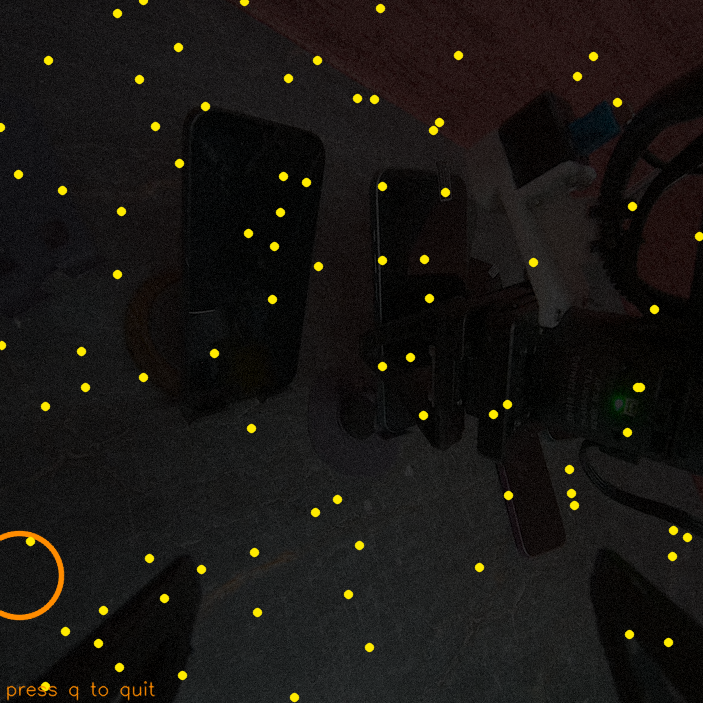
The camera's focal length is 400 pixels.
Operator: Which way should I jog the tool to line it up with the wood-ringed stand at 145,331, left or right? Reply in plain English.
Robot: It's left for the wood-ringed stand at 145,331.
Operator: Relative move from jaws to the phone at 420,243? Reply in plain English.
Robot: 0.7 inches to the right, 1.4 inches up and 6.9 inches forward from the fingertips.
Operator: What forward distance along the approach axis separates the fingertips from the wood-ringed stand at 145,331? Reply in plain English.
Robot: 6.3 inches.
